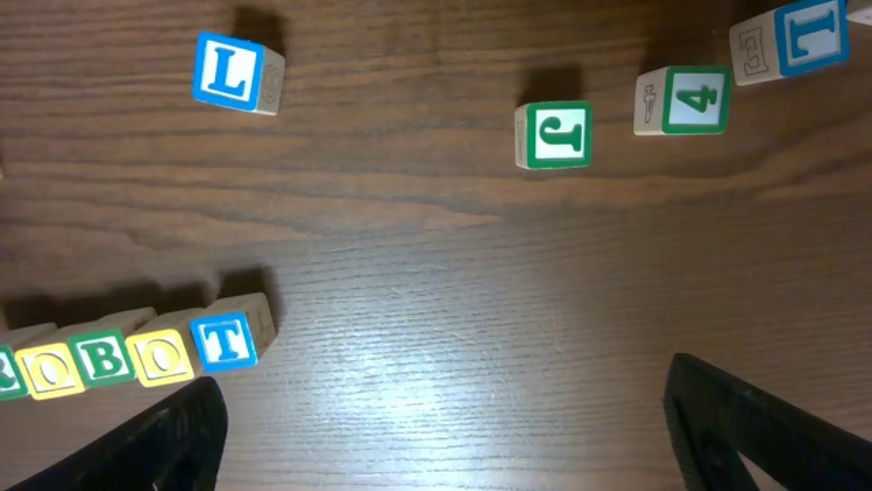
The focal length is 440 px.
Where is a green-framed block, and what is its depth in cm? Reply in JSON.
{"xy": [98, 348], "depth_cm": 23.0}
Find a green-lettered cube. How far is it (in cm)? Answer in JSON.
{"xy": [683, 93], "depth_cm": 20.0}
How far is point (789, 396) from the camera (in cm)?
26.7
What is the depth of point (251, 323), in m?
0.23
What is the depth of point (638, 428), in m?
0.27
